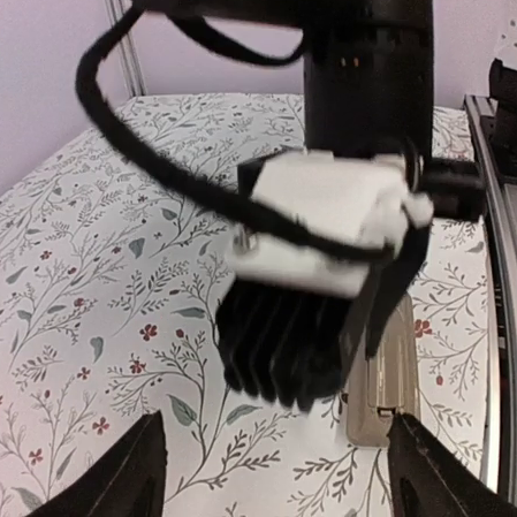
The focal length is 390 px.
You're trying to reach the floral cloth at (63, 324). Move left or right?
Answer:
left
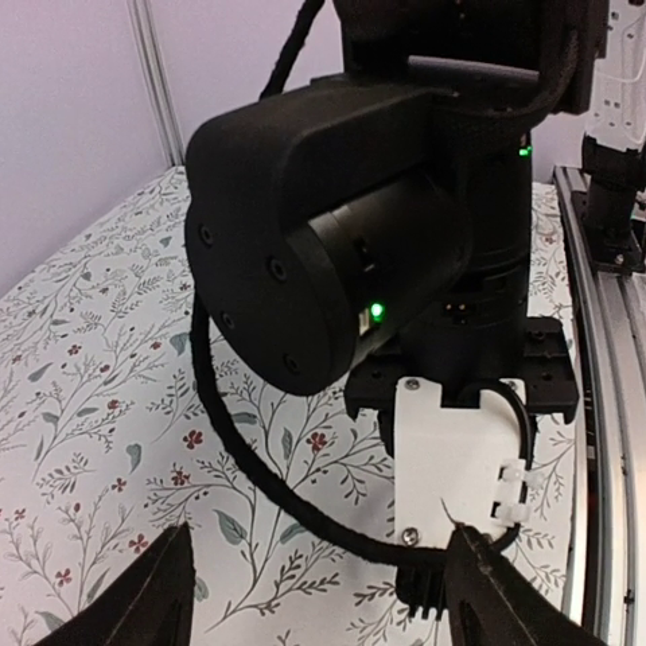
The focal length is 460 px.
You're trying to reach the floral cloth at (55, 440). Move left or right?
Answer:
left
